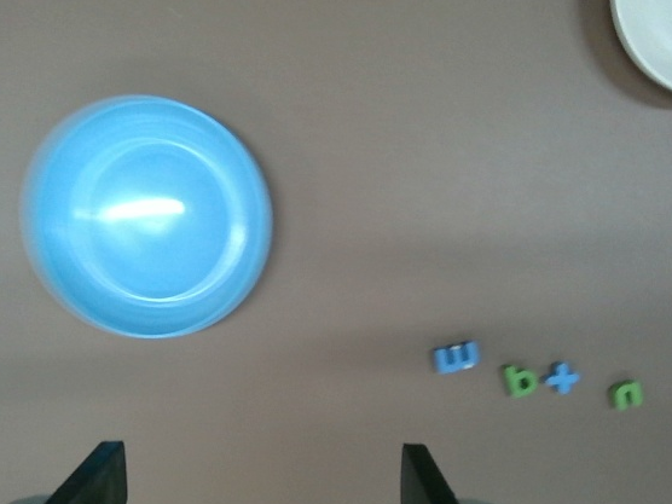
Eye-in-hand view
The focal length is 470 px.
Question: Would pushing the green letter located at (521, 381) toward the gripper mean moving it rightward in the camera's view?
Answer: no

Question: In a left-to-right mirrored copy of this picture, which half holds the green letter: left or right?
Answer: left

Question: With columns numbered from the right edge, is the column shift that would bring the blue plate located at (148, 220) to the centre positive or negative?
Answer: negative

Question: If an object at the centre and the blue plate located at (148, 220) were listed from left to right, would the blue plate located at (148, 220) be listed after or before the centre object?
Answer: before

